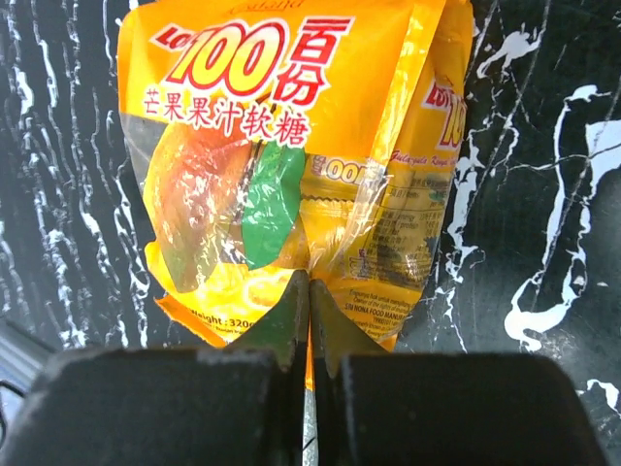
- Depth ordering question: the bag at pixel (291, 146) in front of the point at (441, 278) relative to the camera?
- Yes
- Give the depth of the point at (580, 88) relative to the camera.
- Around 13.3 cm.
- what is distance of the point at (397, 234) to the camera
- 13.6 cm.
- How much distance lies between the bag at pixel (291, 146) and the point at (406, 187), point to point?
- I'd say 4.1 cm.
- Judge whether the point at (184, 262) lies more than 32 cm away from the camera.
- No
